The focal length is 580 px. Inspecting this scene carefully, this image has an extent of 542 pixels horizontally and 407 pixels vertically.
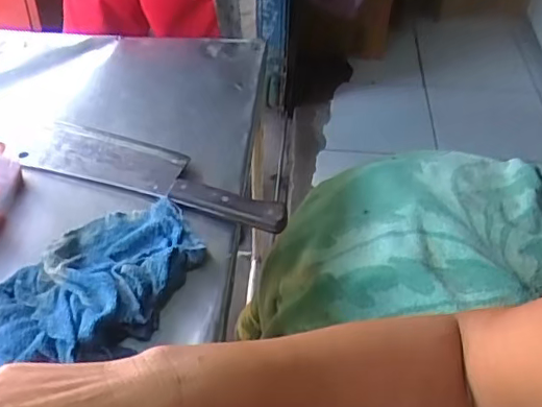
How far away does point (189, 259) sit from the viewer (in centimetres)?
60.2

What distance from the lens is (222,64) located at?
0.92 metres

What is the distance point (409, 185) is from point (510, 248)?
0.16 m

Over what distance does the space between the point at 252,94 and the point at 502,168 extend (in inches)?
15.57

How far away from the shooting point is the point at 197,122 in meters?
0.79

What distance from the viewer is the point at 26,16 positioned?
5.655 feet

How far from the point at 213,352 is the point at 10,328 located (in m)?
0.29

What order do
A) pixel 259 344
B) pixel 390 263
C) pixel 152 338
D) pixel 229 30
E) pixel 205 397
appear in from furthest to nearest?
pixel 229 30
pixel 390 263
pixel 152 338
pixel 259 344
pixel 205 397

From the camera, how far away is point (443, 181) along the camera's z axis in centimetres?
82.8

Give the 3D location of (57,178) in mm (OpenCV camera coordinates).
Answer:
(-257, -30, 701)

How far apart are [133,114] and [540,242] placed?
55.4 cm

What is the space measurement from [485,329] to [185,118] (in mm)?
533

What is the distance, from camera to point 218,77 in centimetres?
89.2

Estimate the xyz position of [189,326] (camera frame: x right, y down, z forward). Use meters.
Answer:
(-0.079, 0.118, 0.562)

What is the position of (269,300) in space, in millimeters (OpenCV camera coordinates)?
(-2, 128, 772)

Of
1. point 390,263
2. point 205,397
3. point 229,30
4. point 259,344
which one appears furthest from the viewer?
point 229,30

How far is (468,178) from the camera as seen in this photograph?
83.8cm

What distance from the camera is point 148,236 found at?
624mm

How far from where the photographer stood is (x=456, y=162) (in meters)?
0.89

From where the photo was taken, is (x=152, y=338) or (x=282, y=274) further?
(x=282, y=274)

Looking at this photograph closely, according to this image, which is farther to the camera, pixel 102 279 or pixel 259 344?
pixel 102 279

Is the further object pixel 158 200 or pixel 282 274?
pixel 282 274

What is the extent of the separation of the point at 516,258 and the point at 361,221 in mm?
200
